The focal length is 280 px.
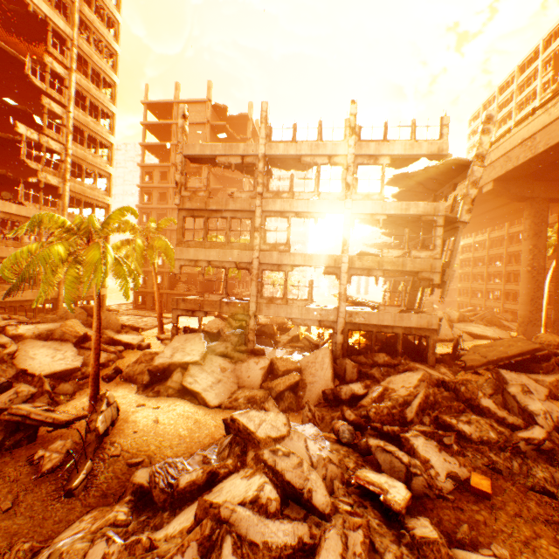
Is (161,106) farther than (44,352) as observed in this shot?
Yes

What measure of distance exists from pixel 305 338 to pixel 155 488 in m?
14.4

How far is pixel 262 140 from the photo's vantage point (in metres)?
16.0

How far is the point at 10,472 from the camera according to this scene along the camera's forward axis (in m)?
7.93

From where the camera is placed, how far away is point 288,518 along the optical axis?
5.20m

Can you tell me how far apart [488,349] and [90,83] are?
3665 cm

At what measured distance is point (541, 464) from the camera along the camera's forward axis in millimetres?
7879

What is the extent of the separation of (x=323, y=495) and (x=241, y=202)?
560 inches

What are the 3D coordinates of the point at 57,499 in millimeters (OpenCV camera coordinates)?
(-5670, 5603, 7129)

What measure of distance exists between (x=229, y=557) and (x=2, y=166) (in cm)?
3818

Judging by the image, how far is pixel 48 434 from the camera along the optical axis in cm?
985

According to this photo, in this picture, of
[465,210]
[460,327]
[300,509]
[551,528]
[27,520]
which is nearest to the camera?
[300,509]

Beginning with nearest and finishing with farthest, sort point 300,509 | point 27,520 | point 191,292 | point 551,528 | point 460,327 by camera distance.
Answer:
point 300,509, point 551,528, point 27,520, point 460,327, point 191,292

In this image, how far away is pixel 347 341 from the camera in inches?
613

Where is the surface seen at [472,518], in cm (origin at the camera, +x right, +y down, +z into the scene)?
(416, 514, 601)

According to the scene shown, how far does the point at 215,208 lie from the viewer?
647 inches

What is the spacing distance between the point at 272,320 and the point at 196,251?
14604mm

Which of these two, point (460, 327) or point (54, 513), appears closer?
point (54, 513)

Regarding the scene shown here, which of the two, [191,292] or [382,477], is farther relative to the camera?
[191,292]

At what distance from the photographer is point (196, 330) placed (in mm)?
18547

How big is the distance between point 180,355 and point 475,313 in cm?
3745

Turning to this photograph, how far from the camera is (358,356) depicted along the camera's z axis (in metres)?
15.3

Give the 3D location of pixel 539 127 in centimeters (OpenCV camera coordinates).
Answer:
(1852, -1086, 1992)
